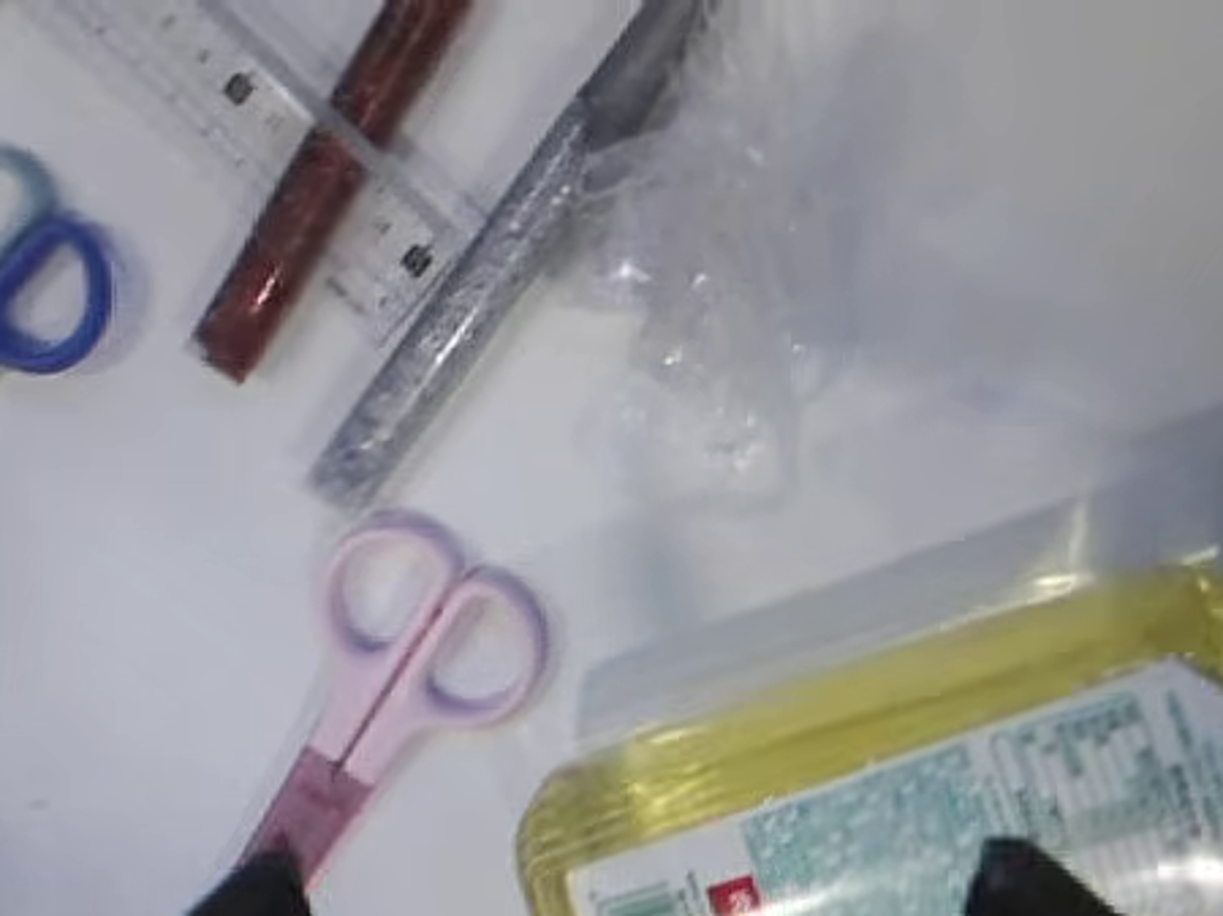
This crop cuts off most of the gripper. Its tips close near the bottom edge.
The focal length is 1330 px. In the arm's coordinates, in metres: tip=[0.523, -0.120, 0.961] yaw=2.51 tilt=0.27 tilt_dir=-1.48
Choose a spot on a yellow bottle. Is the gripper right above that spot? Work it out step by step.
Yellow bottle: pixel (748, 876)
Where the gripper would land: (755, 546)
Offset right in the image ≈ 0.004 m
Offset up in the image ≈ -0.045 m
Image right, in the arm's axes = (cos(yaw), sin(yaw)) = (cos(2.51), sin(2.51)) = (-0.807, 0.590)
Image up, in the arm's axes = (-sin(yaw), cos(yaw)) = (-0.590, -0.807)
Move = offset right · image right + offset up · image up = 0.004 · (-0.807, 0.590) + (-0.045) · (-0.590, -0.807) = (0.023, 0.039) m
Target = tip + move = (0.523, -0.120) + (0.023, 0.039) = (0.546, -0.081) m
Length of the move = √(0.023² + 0.039²) = 0.045 m
Lined up (within 0.02 m)? 0.045 ≥ 0.02, so no
